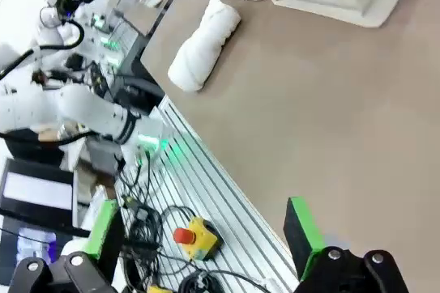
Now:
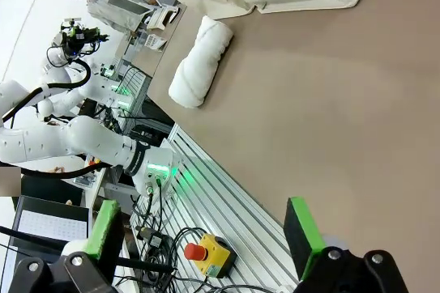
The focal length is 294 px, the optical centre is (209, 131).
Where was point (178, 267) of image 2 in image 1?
[163, 243]
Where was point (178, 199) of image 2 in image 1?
[166, 173]
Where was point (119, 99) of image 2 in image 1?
[109, 56]
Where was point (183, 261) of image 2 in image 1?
[169, 237]
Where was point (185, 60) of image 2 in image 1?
[189, 41]
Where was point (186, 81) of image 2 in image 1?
[188, 65]
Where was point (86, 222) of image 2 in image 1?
[71, 186]
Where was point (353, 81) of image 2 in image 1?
[366, 110]
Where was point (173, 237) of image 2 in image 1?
[160, 212]
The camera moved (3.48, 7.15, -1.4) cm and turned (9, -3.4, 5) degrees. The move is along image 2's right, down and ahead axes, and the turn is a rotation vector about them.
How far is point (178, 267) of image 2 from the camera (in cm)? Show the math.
Same point in image 1: (163, 243)
Lens distortion: too large to triangulate
Depth by eye ≈ 78.3 cm
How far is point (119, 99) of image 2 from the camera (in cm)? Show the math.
Same point in image 1: (109, 56)
Lens distortion: too large to triangulate
Depth by eye ≈ 202.6 cm
